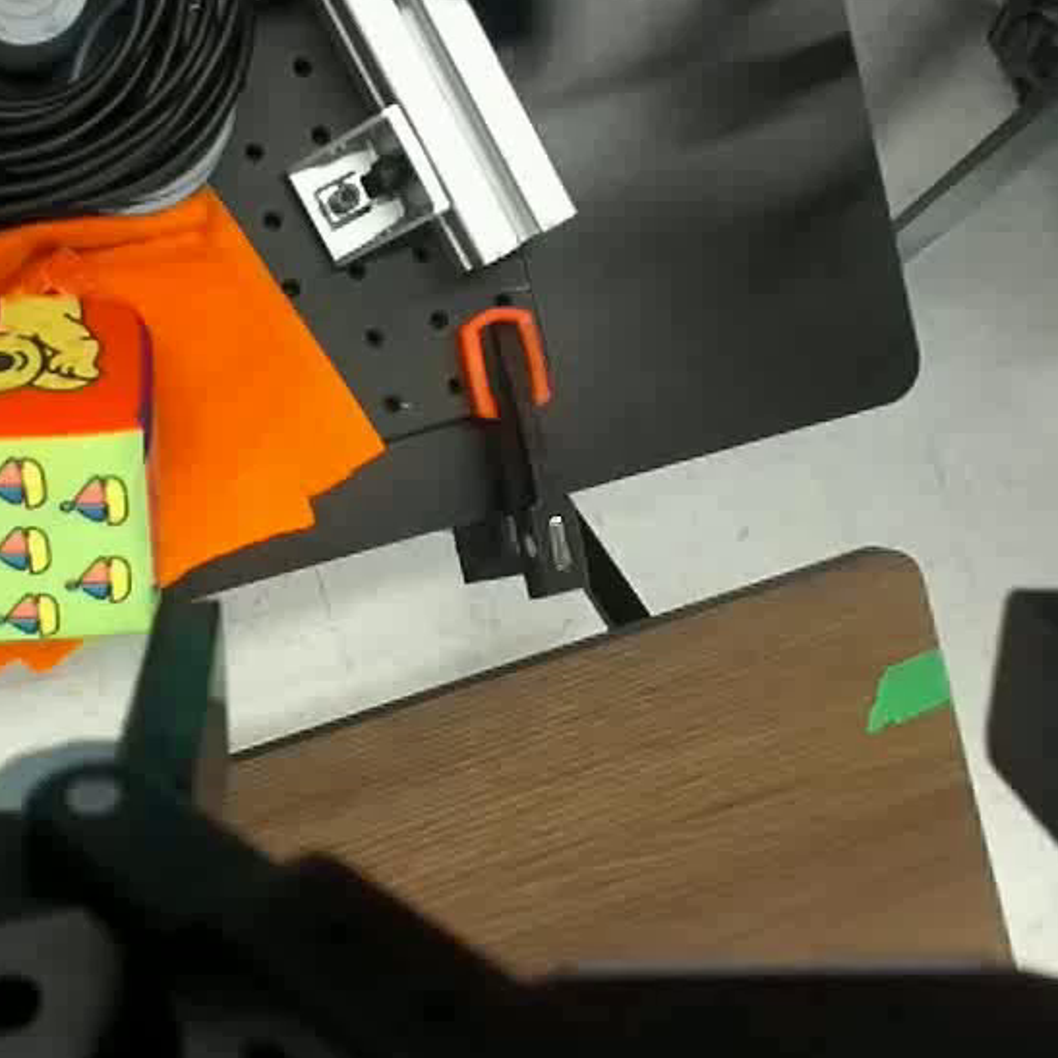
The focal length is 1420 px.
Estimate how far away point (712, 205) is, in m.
0.568
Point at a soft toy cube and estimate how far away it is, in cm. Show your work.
Position in the image: (14, 395)
Edge pixels: (8, 296), (15, 639)
Span in the image = √((15 - 8)² + (639 - 296)²) = 343 px
Actual span ≈ 11.4 cm
Depth = focal length · actual span / span in the image = 1420 · 11.4 / 343 = 47.2 cm
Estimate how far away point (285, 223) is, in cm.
53.3
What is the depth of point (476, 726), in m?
0.581
